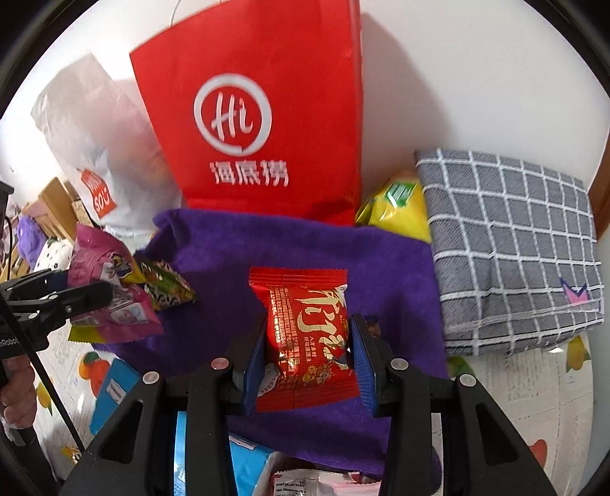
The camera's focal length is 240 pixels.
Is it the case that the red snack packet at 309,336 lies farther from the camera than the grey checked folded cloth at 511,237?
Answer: no
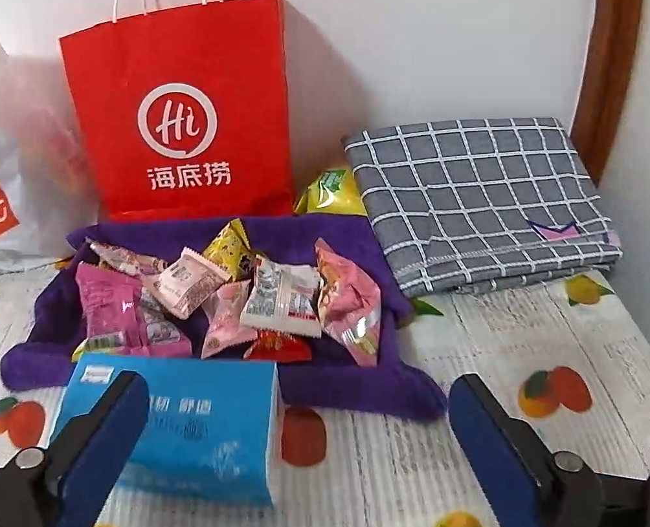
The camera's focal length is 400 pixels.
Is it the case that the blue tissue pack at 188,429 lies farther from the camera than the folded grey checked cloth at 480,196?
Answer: no
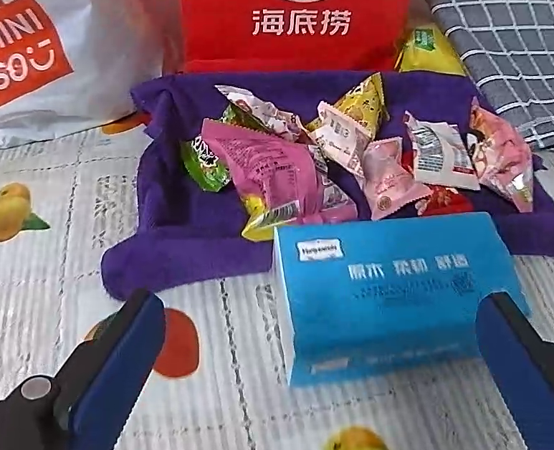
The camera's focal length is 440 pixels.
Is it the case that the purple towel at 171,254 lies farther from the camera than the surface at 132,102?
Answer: no
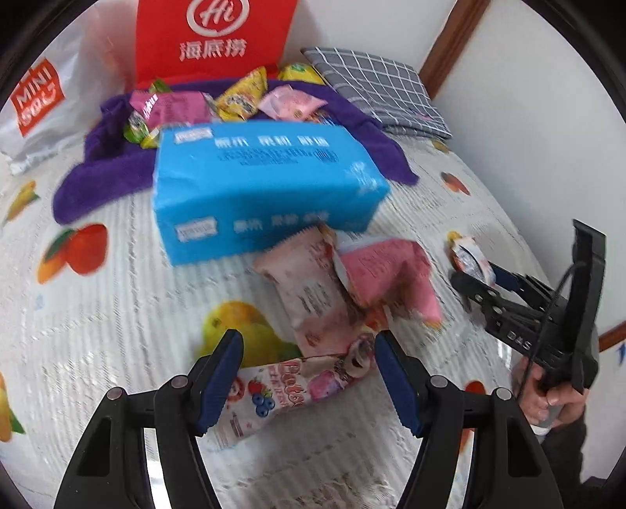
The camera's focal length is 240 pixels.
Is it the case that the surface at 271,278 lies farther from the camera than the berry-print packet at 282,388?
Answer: yes
